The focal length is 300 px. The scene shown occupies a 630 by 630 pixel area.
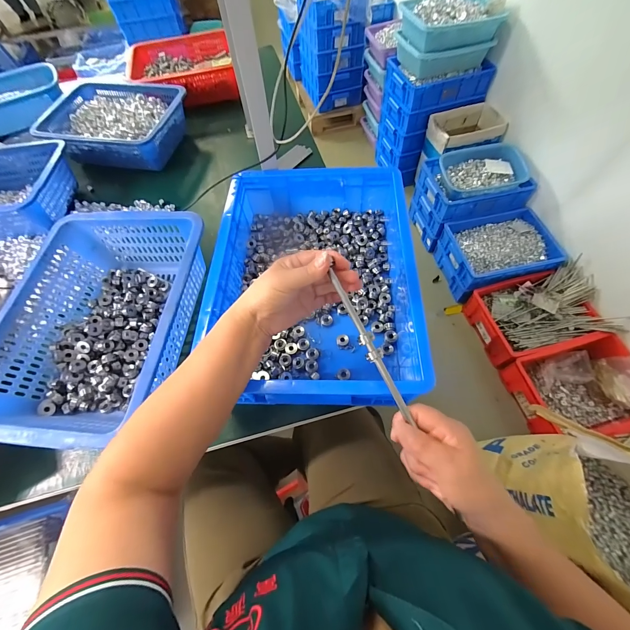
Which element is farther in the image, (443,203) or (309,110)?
(309,110)

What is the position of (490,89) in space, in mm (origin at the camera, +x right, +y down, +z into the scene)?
(906, -1167, 1527)

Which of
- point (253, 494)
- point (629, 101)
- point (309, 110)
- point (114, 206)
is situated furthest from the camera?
point (309, 110)

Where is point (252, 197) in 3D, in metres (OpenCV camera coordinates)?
(-0.125, -0.233, 0.585)

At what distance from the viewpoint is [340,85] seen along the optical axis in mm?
1925

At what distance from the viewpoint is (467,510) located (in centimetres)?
27.5

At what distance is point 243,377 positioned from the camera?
1.092 ft

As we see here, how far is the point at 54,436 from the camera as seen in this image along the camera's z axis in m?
0.34

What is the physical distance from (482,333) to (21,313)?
1.43 meters

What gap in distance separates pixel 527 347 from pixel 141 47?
159.8 centimetres

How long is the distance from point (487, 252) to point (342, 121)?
1.46 meters

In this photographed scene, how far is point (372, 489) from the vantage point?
0.50 meters

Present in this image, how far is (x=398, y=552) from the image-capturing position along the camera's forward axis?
267 mm

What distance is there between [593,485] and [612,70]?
146.9 cm

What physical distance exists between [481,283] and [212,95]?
121.3 centimetres

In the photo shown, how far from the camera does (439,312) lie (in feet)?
4.40

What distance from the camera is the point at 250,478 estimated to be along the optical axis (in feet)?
2.00

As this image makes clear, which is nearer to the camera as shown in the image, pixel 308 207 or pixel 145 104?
pixel 308 207

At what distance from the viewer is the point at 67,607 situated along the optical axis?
17.8 centimetres

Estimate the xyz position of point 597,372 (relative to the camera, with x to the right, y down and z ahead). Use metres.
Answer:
(1.095, 0.223, 1.144)

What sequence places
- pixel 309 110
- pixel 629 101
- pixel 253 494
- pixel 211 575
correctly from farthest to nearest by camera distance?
pixel 309 110
pixel 629 101
pixel 253 494
pixel 211 575

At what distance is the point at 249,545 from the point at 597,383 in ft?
4.35

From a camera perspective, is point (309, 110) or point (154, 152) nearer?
point (154, 152)
